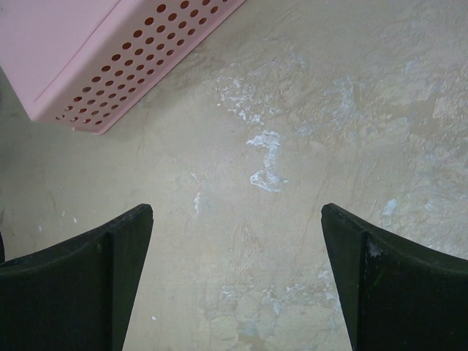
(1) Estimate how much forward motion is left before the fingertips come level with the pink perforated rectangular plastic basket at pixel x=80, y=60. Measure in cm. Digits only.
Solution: 14.9
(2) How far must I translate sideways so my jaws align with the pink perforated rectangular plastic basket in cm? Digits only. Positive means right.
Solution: -13.3
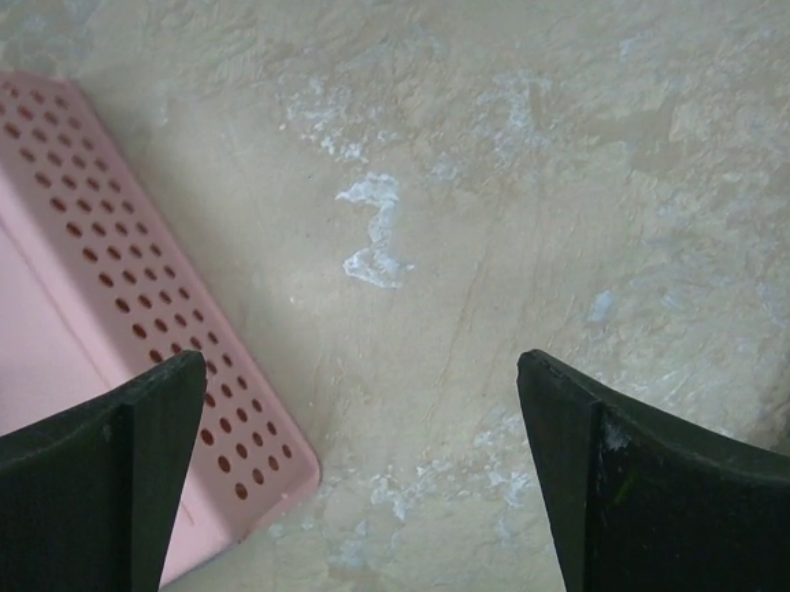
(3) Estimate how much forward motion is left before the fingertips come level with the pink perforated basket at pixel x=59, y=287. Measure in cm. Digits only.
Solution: 7.4
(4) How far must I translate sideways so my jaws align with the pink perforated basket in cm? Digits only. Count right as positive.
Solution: -13.5
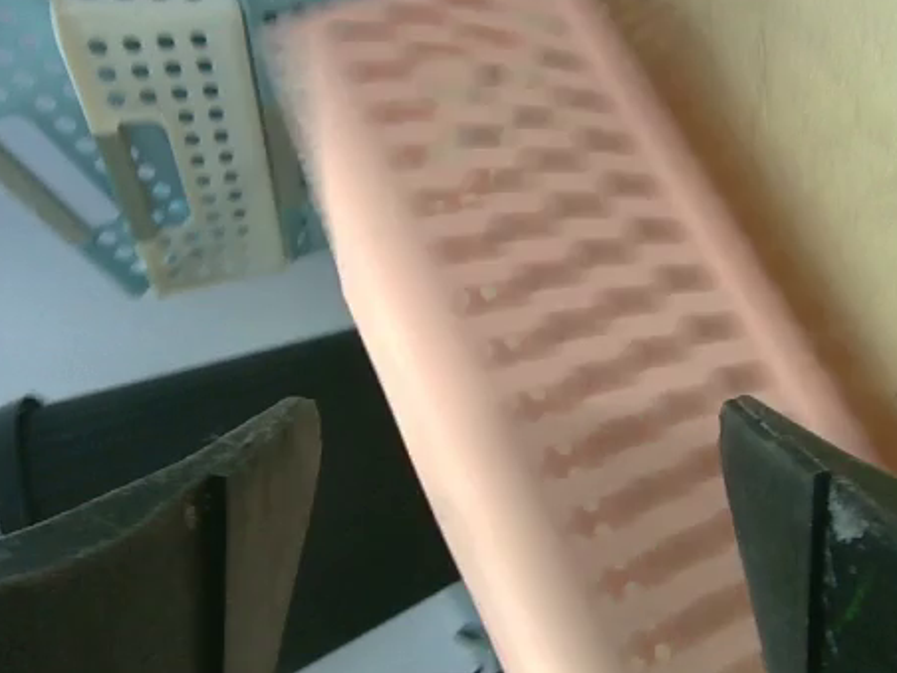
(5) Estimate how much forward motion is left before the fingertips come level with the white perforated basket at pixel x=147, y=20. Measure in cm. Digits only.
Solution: 27.0
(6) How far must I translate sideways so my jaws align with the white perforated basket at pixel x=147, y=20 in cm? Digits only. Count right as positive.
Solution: -18.2
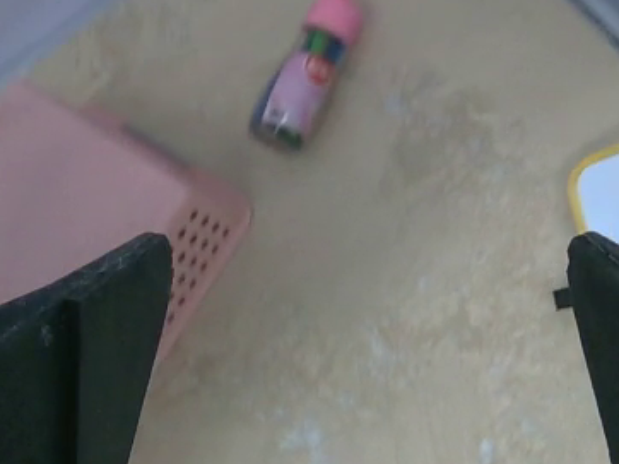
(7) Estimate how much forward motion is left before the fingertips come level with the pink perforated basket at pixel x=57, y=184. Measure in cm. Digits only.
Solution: 21.0
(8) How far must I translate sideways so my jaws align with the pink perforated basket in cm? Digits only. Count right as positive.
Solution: -22.1
